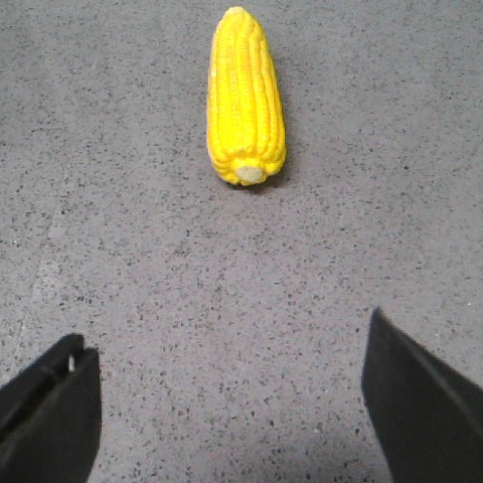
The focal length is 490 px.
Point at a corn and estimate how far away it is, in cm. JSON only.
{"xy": [246, 126], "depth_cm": 31.0}
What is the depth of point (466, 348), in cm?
27.1
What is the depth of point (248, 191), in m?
0.336
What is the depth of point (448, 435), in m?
0.077
